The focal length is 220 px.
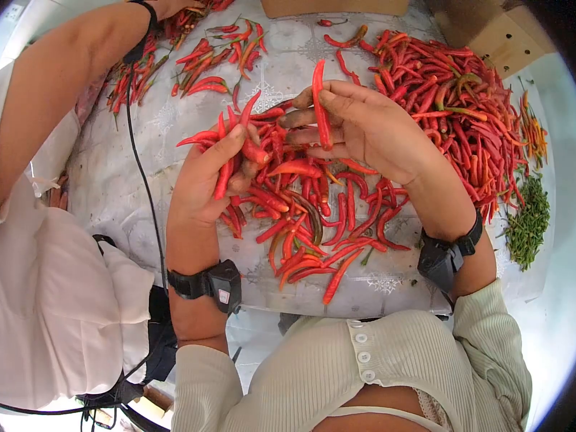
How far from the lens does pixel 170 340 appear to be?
0.31 metres

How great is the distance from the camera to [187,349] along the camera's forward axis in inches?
9.24

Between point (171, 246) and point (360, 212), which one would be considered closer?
point (171, 246)

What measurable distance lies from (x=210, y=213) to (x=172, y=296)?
129mm

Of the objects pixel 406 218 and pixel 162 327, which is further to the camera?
pixel 162 327

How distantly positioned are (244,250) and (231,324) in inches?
38.15

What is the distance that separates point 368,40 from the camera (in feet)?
0.84

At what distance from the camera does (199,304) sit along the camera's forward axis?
251 millimetres

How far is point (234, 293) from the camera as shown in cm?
24.0

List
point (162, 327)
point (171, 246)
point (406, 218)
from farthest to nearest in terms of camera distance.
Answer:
1. point (162, 327)
2. point (406, 218)
3. point (171, 246)

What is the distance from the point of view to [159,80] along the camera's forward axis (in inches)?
11.76

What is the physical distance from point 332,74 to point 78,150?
0.58 meters

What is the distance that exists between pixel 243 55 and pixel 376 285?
0.40 meters

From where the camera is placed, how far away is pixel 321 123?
0.19m

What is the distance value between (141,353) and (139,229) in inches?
8.11

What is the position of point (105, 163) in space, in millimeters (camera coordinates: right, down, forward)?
(-364, -112, 325)

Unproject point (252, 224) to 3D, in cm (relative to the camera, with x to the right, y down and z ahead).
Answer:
(-4.8, 1.1, 29.6)

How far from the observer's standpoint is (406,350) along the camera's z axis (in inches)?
6.68

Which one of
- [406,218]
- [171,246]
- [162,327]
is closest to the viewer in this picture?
[171,246]

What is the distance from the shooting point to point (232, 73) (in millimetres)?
287

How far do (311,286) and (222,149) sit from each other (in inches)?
8.25

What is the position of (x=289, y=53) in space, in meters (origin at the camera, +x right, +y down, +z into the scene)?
(0.009, -0.249, 0.274)
